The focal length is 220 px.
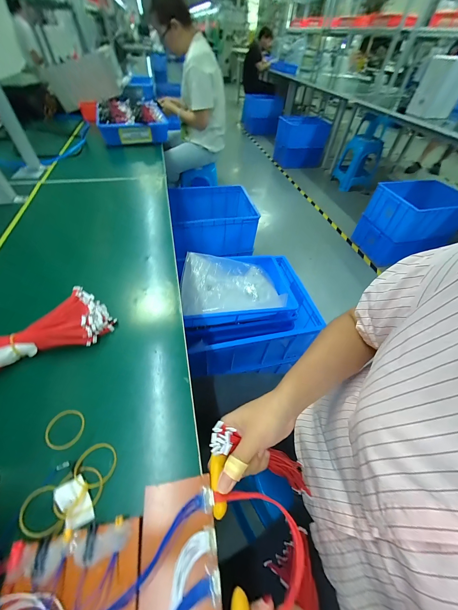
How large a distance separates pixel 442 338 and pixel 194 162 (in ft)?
5.554

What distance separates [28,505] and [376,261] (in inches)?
78.61

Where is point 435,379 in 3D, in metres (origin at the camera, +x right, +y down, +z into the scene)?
(0.189, 0.069, 0.204)

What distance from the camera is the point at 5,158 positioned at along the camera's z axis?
2.671 ft

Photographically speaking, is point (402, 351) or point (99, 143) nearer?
point (402, 351)

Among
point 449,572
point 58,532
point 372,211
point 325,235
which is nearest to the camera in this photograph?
point 449,572

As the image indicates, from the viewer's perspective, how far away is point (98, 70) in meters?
1.153

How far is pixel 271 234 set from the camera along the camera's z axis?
6.661ft

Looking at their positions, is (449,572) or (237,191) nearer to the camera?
(449,572)

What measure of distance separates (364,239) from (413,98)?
957 mm

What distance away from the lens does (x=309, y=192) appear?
214.4 cm

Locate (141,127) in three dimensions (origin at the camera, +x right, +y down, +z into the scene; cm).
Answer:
(-37.3, -75.3, 94.6)

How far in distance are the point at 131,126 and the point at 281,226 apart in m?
1.405

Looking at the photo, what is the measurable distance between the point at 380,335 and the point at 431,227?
1559 mm

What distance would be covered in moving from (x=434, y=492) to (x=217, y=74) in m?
1.856

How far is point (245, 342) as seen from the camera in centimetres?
71.8

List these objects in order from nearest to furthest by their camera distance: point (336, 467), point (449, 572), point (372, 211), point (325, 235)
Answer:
point (449, 572), point (336, 467), point (372, 211), point (325, 235)

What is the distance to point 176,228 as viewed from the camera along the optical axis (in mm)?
1130

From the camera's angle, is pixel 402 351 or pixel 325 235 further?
pixel 325 235

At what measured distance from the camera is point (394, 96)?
1890 mm

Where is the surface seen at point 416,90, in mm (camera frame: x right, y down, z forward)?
(1231, -1407, 1462)

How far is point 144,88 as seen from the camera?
1.540 metres

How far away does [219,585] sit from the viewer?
0.679 feet
